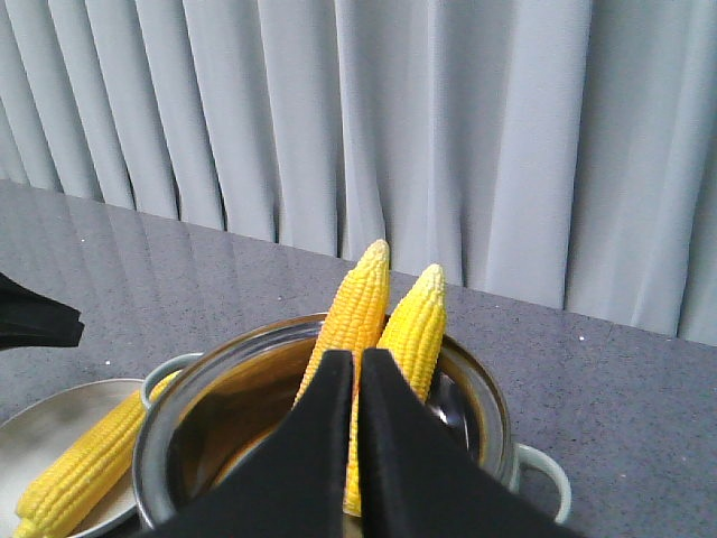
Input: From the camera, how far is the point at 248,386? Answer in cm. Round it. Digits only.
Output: 43
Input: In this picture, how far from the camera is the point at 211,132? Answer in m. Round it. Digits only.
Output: 0.89
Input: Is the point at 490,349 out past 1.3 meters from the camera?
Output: no
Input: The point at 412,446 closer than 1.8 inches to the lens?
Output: no
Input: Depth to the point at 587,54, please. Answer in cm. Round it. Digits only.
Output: 56
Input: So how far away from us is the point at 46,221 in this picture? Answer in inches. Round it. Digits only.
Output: 43
